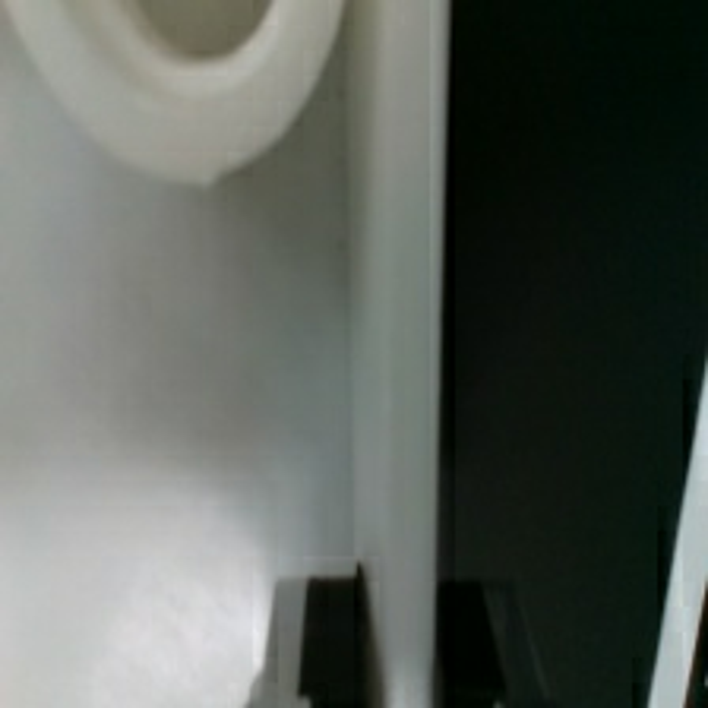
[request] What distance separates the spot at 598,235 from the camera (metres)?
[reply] ~0.095 m
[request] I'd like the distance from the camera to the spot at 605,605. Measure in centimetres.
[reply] ~11.8 cm
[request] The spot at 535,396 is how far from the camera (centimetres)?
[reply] ~8.3 cm
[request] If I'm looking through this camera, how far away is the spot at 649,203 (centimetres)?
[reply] ~9.9 cm
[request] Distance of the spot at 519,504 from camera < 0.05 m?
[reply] no
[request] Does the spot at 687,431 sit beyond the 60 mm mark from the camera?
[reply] yes
